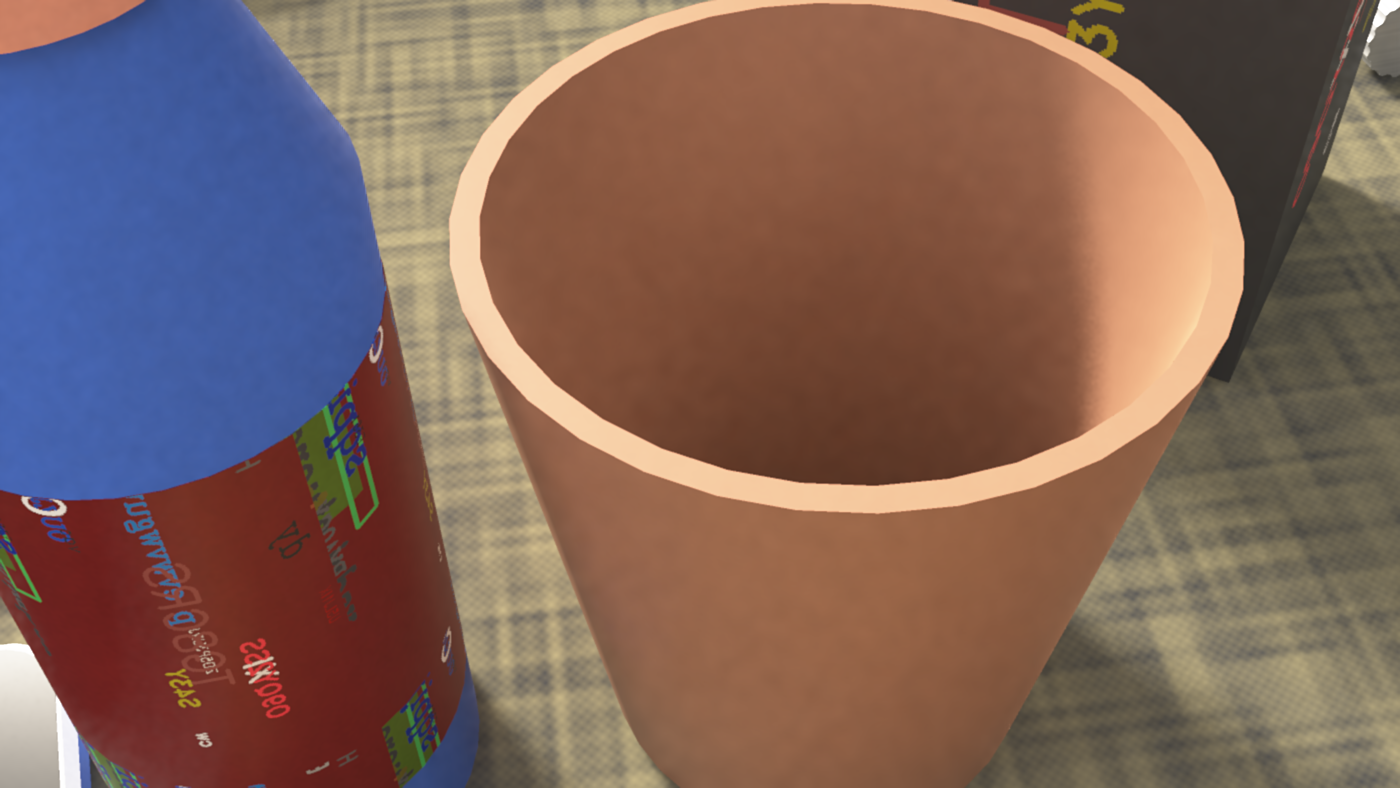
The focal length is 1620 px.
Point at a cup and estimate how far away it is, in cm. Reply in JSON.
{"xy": [838, 338], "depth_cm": 21.9}
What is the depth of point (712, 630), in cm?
16.2
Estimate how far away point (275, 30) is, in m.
0.326
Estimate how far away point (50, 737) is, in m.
0.205
